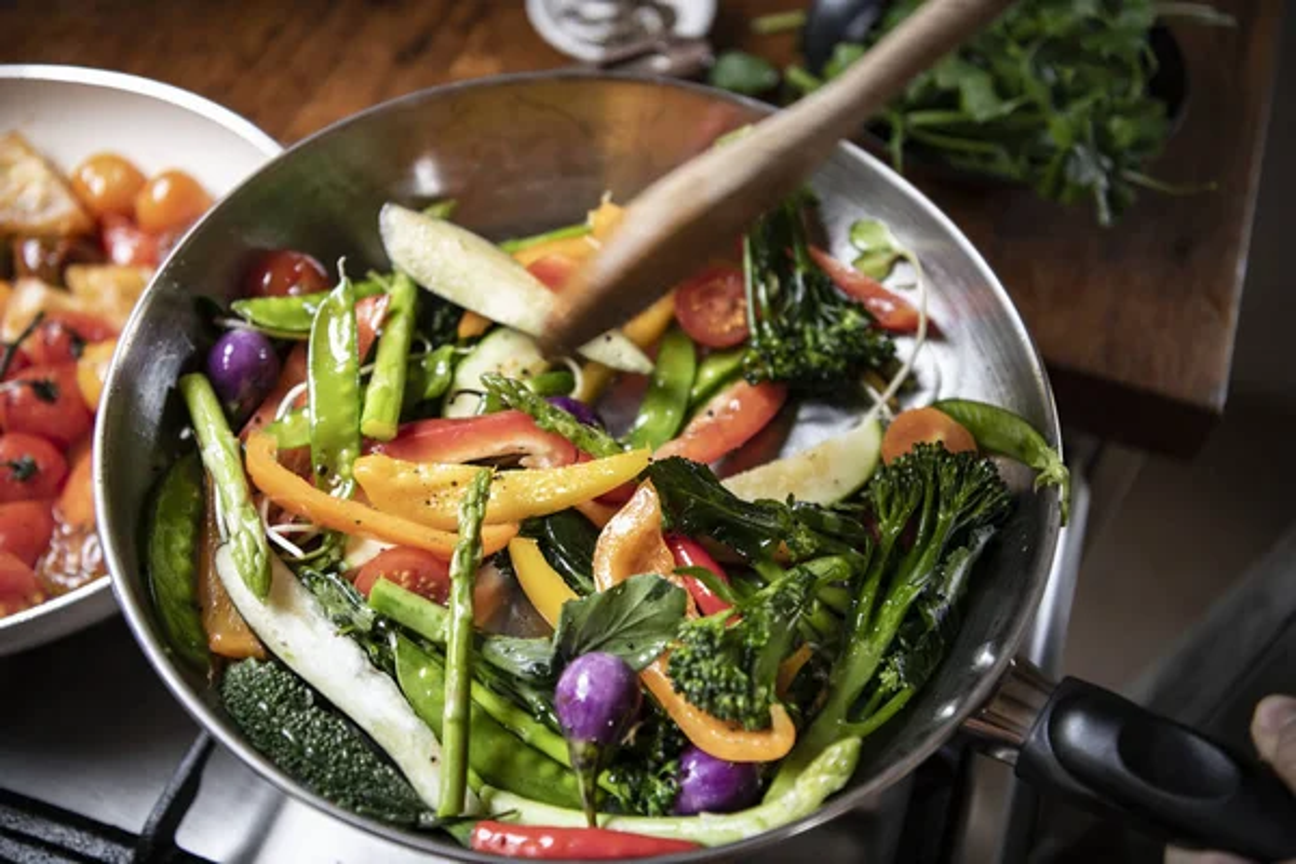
| the snow pea at pixel 335,389 range from camera | 50.6 cm |
| the snow pea at pixel 335,389 grasp width | 1.6 cm |
| the white vegetable slice at pixel 487,281 - width | 2.0 cm |
| distance camera to the white vegetable slice at pixel 487,281 | 53.7 cm |
| estimated 3D distance, the white vegetable slice at pixel 487,281 to the snow pea at pixel 335,389 | 6.3 cm |
